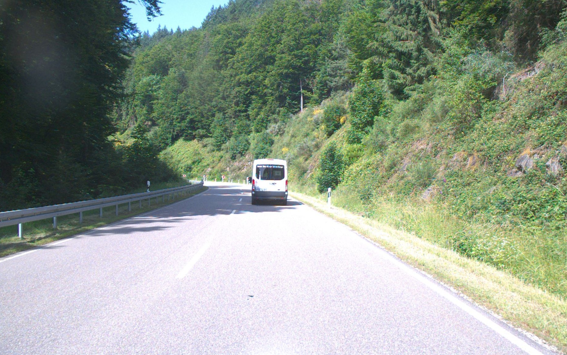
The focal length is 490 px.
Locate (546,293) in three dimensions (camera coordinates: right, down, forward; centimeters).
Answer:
(388, 163, 724)

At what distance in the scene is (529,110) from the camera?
19.2m

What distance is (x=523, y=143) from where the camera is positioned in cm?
1762

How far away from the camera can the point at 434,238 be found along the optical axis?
13663mm

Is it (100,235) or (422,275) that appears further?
(100,235)

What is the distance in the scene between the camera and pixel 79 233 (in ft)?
45.8

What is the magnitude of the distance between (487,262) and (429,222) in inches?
241

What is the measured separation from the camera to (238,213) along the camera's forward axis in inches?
840

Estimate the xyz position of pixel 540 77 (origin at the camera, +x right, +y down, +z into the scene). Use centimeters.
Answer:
(1114, -412, 2125)

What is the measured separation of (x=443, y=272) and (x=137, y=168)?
1794 inches

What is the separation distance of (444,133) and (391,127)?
11.7 metres

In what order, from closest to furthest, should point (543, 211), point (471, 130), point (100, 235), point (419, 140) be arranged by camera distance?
point (543, 211), point (100, 235), point (471, 130), point (419, 140)

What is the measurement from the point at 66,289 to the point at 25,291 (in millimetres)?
518

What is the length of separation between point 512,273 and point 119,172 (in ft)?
138

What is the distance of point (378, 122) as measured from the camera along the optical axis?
131 feet

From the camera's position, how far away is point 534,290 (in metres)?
7.17

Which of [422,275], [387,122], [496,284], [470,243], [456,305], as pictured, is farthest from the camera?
[387,122]

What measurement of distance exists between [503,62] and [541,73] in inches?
123

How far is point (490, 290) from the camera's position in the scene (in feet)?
22.4

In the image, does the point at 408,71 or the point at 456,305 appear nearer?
the point at 456,305

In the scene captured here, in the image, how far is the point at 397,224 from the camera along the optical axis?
16.5m

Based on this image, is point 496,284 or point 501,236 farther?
point 501,236

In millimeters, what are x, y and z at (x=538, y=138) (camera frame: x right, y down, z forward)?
(8573, -1240, 16528)
